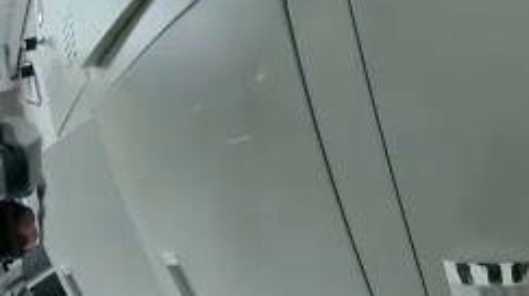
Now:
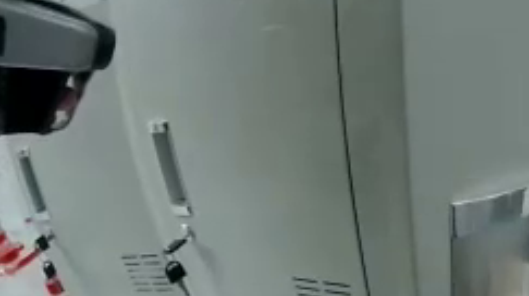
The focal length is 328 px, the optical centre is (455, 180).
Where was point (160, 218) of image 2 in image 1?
out of view
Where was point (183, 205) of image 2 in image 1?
out of view
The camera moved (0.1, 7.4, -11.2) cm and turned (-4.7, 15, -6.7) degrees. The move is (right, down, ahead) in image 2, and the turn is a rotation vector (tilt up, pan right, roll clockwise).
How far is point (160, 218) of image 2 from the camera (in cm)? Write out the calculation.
Match in image 1: out of view, so can't triangulate
Depth ≈ 32.3 cm
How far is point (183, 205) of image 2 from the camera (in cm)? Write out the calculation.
Match in image 1: out of view, so can't triangulate
Depth ≈ 31.1 cm
